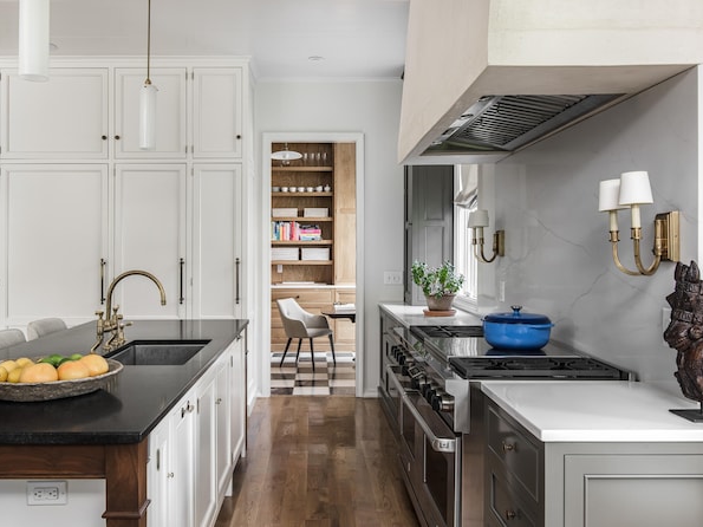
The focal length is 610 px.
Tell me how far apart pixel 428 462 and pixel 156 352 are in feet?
4.70

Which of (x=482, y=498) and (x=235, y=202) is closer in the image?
(x=482, y=498)

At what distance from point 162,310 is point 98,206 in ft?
3.17

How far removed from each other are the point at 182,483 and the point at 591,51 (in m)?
1.80

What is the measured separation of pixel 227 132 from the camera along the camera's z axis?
4.78 meters

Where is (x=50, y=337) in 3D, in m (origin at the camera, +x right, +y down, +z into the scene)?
(-1.49, 0.37, 3.02)

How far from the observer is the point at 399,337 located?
3.64 meters

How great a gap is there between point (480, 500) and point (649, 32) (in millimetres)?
1471

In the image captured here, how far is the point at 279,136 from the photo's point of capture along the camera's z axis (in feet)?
17.5

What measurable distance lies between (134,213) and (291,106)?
1.64 m

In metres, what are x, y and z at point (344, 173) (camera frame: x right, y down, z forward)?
(-0.09, -1.18, 7.95)

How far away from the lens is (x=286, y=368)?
692 cm

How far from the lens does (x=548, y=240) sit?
8.91 ft

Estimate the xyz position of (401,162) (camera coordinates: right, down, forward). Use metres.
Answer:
(0.25, -0.51, 3.07)

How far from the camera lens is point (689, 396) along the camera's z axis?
1502mm

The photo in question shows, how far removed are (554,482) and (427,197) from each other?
147 inches

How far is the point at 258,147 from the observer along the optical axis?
5.35m

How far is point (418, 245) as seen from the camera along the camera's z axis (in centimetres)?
497

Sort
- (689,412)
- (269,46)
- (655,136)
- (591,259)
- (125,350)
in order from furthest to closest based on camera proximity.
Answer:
1. (269,46)
2. (125,350)
3. (591,259)
4. (655,136)
5. (689,412)

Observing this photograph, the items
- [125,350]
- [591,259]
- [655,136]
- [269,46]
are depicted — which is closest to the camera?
[655,136]

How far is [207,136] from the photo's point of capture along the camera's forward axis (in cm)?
478

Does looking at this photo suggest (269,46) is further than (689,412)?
Yes

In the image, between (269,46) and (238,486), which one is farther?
(269,46)
